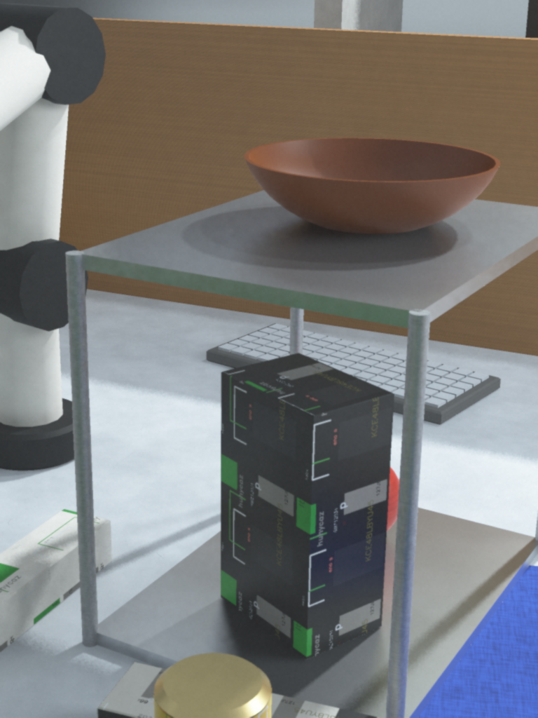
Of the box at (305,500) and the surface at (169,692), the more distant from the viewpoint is the box at (305,500).
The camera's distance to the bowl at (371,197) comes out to 71 centimeters.
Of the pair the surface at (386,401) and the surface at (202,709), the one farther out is the surface at (386,401).
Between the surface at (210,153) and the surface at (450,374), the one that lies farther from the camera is the surface at (210,153).
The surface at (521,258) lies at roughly 74 centimeters from the camera.
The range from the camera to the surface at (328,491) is 73 centimeters.
